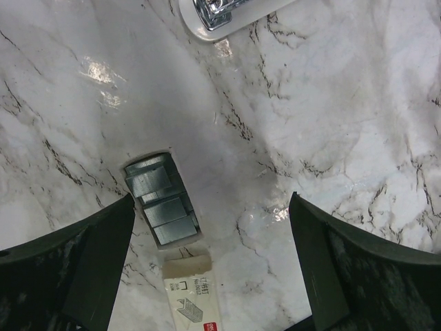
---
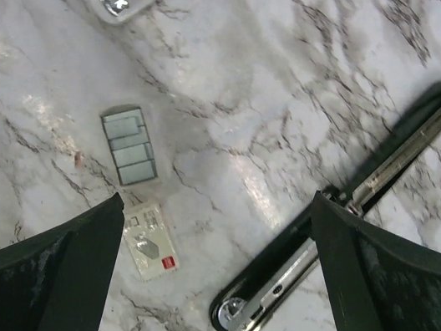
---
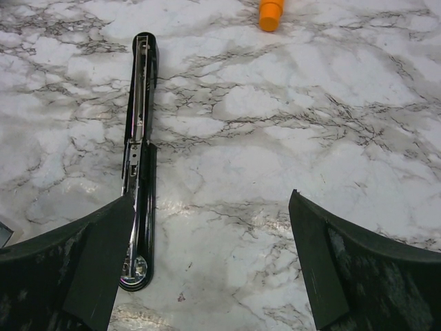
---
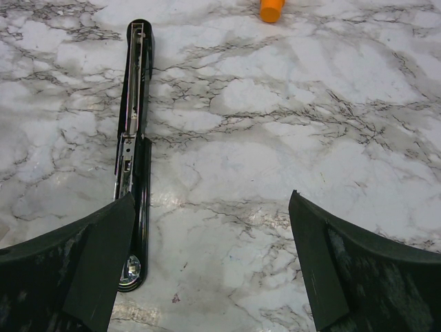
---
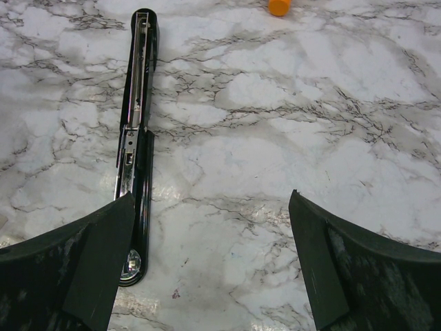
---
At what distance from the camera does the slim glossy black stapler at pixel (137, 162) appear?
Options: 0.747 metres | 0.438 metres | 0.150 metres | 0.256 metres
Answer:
0.256 metres
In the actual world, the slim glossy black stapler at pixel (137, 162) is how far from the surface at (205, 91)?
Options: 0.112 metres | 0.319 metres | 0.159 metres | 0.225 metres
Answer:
0.112 metres
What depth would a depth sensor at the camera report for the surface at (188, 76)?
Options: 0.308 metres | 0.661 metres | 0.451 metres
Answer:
0.308 metres
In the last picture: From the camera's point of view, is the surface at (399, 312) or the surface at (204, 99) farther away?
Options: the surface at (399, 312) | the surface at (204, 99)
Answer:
the surface at (204, 99)
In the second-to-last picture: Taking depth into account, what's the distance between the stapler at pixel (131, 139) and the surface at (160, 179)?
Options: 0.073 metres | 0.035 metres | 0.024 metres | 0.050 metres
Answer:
0.050 metres
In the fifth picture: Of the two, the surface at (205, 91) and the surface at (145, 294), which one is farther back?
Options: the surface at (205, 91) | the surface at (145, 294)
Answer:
the surface at (205, 91)
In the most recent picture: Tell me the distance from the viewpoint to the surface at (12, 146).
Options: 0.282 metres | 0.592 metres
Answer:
0.282 metres
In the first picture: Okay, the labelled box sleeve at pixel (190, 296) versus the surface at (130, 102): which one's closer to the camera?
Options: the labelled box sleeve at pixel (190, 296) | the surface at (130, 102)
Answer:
the surface at (130, 102)
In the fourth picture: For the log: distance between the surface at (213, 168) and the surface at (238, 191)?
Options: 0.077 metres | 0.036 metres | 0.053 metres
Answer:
0.036 metres
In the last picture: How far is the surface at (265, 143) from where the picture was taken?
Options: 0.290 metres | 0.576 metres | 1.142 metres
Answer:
0.290 metres
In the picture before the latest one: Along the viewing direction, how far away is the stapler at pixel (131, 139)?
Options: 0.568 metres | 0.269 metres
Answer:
0.269 metres
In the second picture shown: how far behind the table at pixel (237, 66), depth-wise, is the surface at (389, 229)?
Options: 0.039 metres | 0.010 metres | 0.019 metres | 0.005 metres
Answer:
0.039 metres
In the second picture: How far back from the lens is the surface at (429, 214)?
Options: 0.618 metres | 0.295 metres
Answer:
0.295 metres
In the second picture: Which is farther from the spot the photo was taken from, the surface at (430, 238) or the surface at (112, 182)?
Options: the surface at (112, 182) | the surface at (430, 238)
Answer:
the surface at (430, 238)
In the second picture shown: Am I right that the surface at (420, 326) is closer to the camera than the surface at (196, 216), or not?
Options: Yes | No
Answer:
Yes
